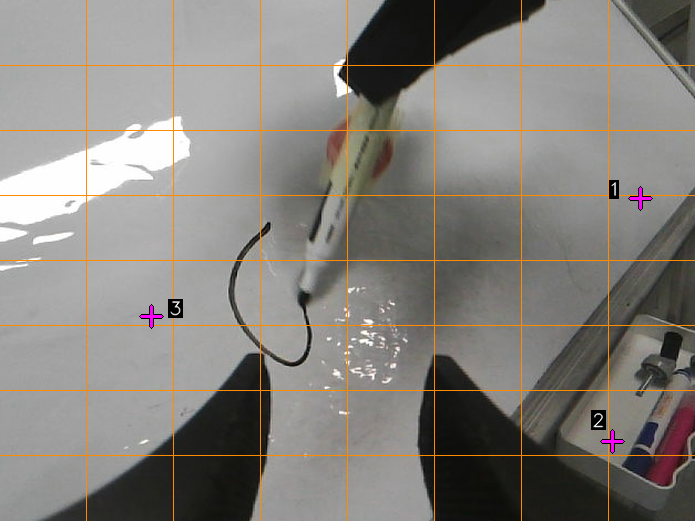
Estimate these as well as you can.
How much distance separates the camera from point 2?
46.6 cm.

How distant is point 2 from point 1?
20.2 cm.

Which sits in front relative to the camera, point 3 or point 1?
Point 3.

